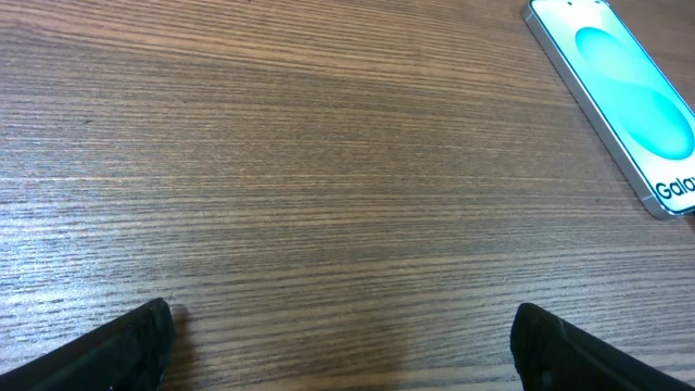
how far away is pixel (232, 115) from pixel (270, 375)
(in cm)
Approximately 9.2 cm.

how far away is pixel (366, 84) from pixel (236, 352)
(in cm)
Approximately 12.0 cm.

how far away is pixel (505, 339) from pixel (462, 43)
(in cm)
Approximately 14.9 cm.

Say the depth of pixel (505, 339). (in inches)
Approximately 5.0 in.

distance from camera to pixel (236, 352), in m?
Close to 0.104 m.

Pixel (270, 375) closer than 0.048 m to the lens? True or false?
false

